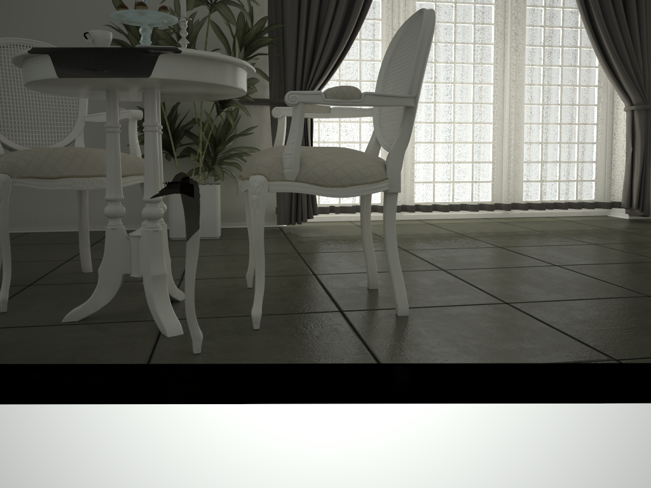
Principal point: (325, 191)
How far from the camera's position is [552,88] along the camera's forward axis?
4637 mm

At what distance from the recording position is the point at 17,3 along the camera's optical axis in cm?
394

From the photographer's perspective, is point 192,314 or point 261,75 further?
point 261,75

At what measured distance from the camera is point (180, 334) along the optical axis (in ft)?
5.51

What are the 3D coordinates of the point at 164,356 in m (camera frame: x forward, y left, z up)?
(1.50, 0.43, -0.44)

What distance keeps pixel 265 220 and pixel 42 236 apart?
1.55 meters

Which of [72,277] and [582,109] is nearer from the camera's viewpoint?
[72,277]

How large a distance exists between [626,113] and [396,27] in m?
2.09

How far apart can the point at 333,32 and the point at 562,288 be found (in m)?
2.50

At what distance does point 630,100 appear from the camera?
14.8 ft

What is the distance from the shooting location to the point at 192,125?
3.72m

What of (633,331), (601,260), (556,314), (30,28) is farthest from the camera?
(30,28)

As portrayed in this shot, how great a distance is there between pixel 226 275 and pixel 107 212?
0.83 metres

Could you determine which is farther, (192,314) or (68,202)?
(68,202)

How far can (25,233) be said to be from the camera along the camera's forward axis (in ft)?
13.0

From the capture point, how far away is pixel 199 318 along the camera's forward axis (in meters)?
1.85

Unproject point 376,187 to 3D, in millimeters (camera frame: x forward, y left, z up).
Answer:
(1811, -163, 12)

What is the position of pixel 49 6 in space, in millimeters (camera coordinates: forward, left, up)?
(3980, 1959, 1308)

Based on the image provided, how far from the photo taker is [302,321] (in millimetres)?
1812

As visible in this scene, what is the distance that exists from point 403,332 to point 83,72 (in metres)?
1.40

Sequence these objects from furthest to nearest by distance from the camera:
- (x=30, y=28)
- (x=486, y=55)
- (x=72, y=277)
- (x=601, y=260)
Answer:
1. (x=486, y=55)
2. (x=30, y=28)
3. (x=601, y=260)
4. (x=72, y=277)

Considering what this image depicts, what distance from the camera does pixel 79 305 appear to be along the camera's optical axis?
1.86 metres

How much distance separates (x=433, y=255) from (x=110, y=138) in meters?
1.86
